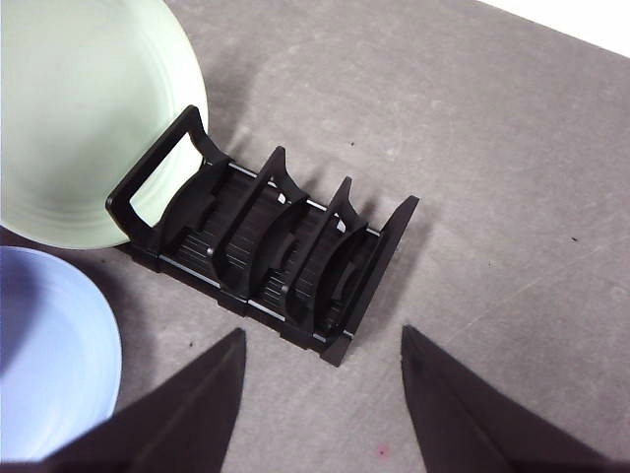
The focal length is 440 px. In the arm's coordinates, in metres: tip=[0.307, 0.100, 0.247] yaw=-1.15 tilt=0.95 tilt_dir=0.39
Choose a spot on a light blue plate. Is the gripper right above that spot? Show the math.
Light blue plate: at (60, 362)
Going straight down, the gripper lands at: (307, 451)
Error right in the picture ≈ -0.173 m
Error up in the picture ≈ 0.051 m
Picture right, in the arm's axes = (cos(yaw), sin(yaw)) = (cos(-1.15), sin(-1.15)) = (0.408, -0.913)
Picture up, in the arm's axes = (-sin(yaw), cos(yaw)) = (0.913, 0.408)
Move = error right × picture right + error up × picture up = -0.173 × (0.408, -0.913) + 0.051 × (0.913, 0.408) = (-0.024, 0.179) m
Goal = tip + move = (0.307, 0.100) + (-0.024, 0.179) = (0.283, 0.279) m
Length of the move = √((-0.024)² + 0.179²) = 0.181 m
Lined up (within 0.02 m)? 0.181 ≥ 0.02, so no
